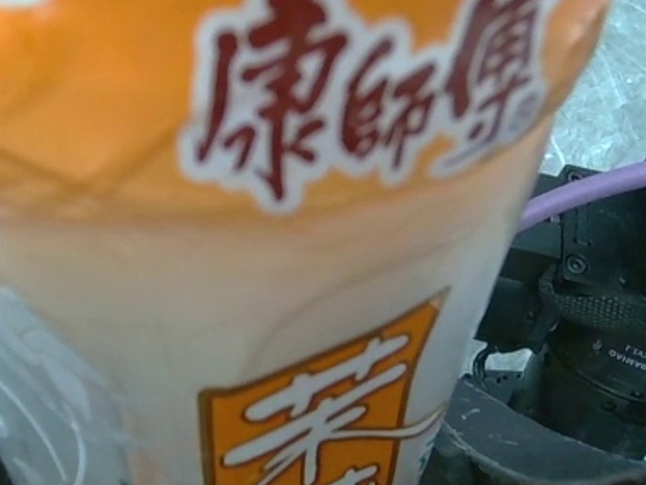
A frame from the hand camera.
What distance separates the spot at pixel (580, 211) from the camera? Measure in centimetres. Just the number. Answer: 23.7
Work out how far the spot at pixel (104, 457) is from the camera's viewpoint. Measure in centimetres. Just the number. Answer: 6.3
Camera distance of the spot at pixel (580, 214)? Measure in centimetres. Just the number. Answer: 23.7
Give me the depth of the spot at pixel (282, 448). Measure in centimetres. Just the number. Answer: 6.3
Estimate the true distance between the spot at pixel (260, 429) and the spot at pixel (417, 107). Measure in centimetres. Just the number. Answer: 3.2
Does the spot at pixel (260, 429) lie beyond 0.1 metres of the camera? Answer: no
